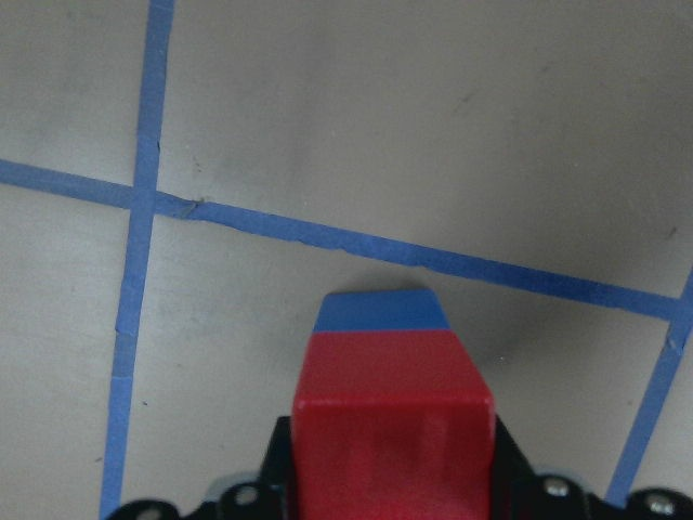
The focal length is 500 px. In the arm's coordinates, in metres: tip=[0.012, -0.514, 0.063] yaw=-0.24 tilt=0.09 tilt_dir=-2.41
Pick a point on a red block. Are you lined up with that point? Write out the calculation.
Red block: pixel (396, 417)
Spot straight below the gripper: (386, 444)
Gap right in the picture ≈ 0.002 m
Gap up in the picture ≈ 0.027 m
Picture right, in the arm's axes = (cos(yaw), sin(yaw)) = (cos(-0.24), sin(-0.24)) = (0.971, -0.238)
Picture up, in the arm's axes = (-sin(yaw), cos(yaw)) = (0.238, 0.971)
Move = gap right * picture right + gap up * picture up = 0.002 * (0.971, -0.238) + 0.027 * (0.238, 0.971) = (0.008, 0.026) m
Goal = tip + move = (0.012, -0.514) + (0.008, 0.026) = (0.020, -0.488) m
Distance to move = sqrt(0.008^2 + 0.026^2) = 0.027 m
Lined up (within 0.02 m)? 0.027 >= 0.02, so no
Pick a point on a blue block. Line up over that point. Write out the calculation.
Blue block: pixel (380, 311)
Spot straight below the gripper: (386, 444)
Gap right in the picture ≈ -0.001 m
Gap up in the picture ≈ 0.035 m
Picture right, in the arm's axes = (cos(yaw), sin(yaw)) = (cos(-0.24), sin(-0.24)) = (0.971, -0.238)
Picture up, in the arm's axes = (-sin(yaw), cos(yaw)) = (0.238, 0.971)
Move = gap right * picture right + gap up * picture up = -0.001 * (0.971, -0.238) + 0.035 * (0.238, 0.971) = (0.007, 0.034) m
Goal = tip + move = (0.012, -0.514) + (0.007, 0.034) = (0.019, -0.480) m
Distance to move = sqrt(0.007^2 + 0.034^2) = 0.035 m
Already lined up (within 0.02 m)? 0.035 >= 0.02, so no
